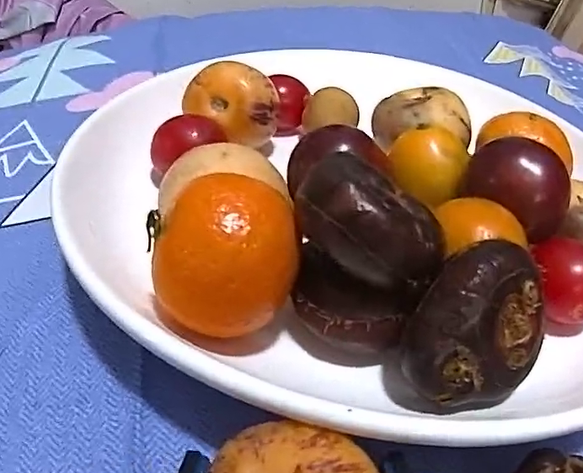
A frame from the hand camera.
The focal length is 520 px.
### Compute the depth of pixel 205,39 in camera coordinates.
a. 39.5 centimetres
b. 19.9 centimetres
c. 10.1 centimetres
a

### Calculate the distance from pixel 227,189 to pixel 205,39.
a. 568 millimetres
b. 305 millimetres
b

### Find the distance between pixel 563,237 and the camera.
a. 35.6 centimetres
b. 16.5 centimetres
b

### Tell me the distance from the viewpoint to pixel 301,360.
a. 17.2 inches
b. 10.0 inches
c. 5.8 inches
c

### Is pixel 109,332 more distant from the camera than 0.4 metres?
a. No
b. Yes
a

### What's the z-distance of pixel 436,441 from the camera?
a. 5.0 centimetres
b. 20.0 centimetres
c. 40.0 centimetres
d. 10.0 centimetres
d

